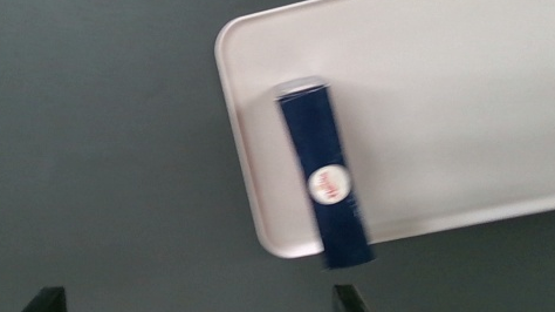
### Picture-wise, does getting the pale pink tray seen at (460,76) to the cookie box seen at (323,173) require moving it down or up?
down

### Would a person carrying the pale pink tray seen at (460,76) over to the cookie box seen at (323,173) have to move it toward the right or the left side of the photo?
left

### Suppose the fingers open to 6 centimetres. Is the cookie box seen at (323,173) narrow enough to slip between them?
yes

